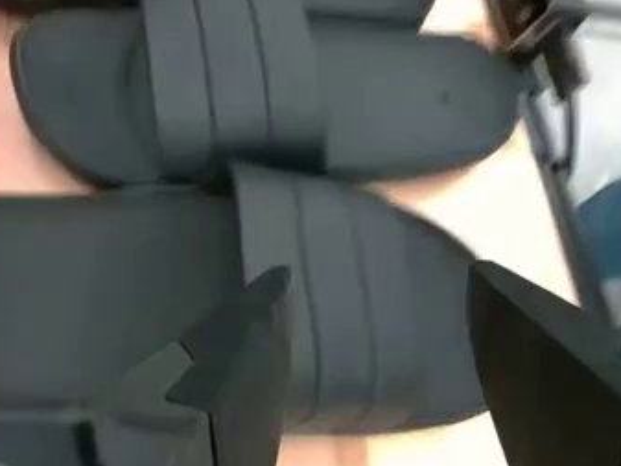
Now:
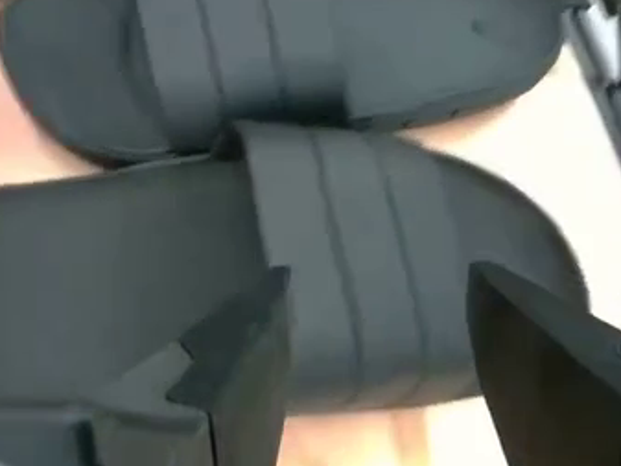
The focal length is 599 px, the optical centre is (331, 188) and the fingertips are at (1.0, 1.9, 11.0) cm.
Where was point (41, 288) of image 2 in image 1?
[31, 294]
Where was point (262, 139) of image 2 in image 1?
[250, 177]
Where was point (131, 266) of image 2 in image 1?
[117, 281]
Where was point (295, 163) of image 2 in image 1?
[277, 201]
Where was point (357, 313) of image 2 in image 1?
[318, 338]
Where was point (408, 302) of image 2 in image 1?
[363, 333]
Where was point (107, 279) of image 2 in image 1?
[94, 291]
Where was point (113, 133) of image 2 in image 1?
[109, 157]
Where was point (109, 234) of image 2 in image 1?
[99, 250]
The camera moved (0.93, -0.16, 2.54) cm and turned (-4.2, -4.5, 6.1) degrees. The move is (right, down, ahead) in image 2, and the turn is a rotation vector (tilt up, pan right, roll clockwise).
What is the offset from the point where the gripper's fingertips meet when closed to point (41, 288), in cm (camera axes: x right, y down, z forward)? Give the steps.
Same point in image 1: (31, 294)
Lens distortion: small
Corrected for the turn = (31, 294) rotated by (4.2, 4.5, -6.1) degrees = (101, 274)
Disparity in x = 101 - 41 = 60 px
Pixels from centre = 101 - 331 = -230 px
Depth = (focal length · move right - pixels from centre · move ahead) / disparity = (599 · 0.93 - (-230) · 2.54) / 60 = (557.07 - (-584.2)) / 60 = 1141.27 / 60 = 19.0 cm
Right of the camera = (x - centre x) · depth / focal length = (41 - 331) · 19.0 / 599 = -9.2 cm
Down from the camera = (y - centre y) · depth / focal length = (288 - 188) · 19.0 / 599 = 3.2 cm
From the fingertips = (right, down, depth) - fingertips = (-9.2, 3.2, 19.0) - (1.0, 1.9, 11.0) = (-10.2, 1.3, 8.0) cm
Between the fingers? no
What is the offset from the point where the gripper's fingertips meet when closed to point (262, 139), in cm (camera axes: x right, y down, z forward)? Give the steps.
Same point in image 1: (250, 177)
Lens distortion: small
Corrected for the turn = (250, 177) rotated by (4.2, 4.5, -6.1) degrees = (294, 139)
Disparity in x = 294 - 262 = 32 px
Pixels from centre = 294 - 331 = -37 px
Depth = (focal length · move right - pixels from centre · move ahead) / disparity = (599 · 0.93 - (-37) · 2.54) / 32 = (557.07 - (-93.98)) / 32 = 651.05 / 32 = 20.3 cm
Right of the camera = (x - centre x) · depth / focal length = (262 - 331) · 20.3 / 599 = -2.3 cm
Down from the camera = (y - centre y) · depth / focal length = (139 - 188) · 20.3 / 599 = -1.7 cm
From the fingertips = (right, down, depth) - fingertips = (-2.3, -1.7, 20.3) - (1.0, 1.9, 11.0) = (-3.3, -3.6, 9.3) cm
Between the fingers? no
